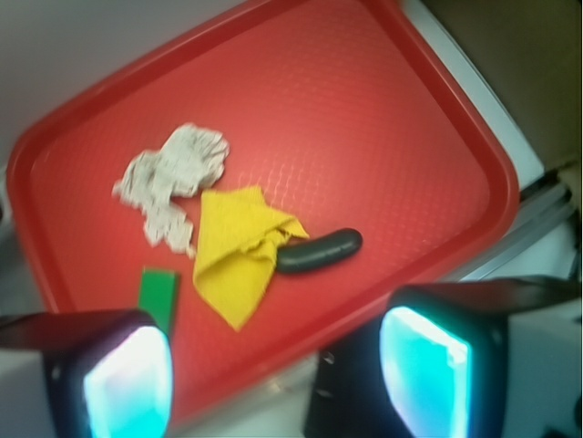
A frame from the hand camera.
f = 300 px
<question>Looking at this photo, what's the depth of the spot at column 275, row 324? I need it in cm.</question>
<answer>around 24.6 cm</answer>
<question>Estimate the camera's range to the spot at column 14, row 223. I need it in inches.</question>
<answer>around 10.5 in</answer>
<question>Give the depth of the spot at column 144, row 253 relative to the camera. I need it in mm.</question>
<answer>around 260 mm</answer>
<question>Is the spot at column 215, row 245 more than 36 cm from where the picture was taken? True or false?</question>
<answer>false</answer>
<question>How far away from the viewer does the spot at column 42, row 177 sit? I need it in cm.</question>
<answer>around 27.8 cm</answer>
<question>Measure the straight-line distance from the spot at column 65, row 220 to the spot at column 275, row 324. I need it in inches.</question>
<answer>around 8.5 in</answer>
